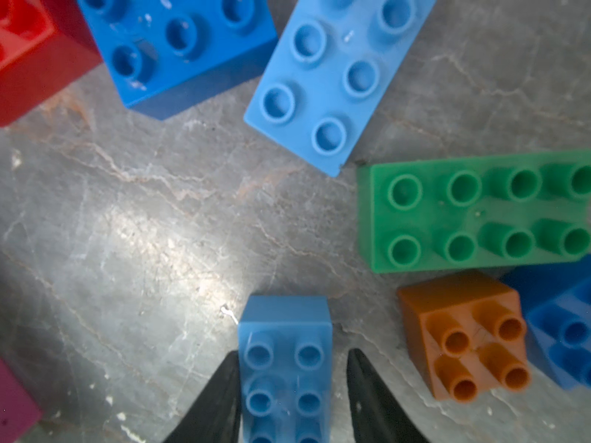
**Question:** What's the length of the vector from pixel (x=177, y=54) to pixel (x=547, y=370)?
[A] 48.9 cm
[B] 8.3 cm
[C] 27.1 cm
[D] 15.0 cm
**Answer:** [D]

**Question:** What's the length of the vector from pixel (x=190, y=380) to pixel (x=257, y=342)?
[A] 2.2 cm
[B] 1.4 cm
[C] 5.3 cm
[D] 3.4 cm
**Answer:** [C]

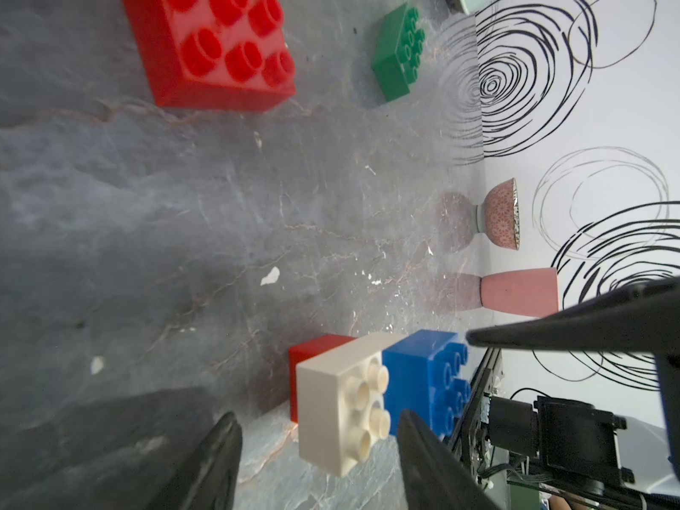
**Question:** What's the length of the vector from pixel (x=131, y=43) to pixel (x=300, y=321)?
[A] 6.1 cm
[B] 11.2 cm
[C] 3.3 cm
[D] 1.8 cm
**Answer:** [B]

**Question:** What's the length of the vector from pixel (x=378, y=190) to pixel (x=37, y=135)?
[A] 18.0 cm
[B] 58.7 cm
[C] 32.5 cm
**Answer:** [A]

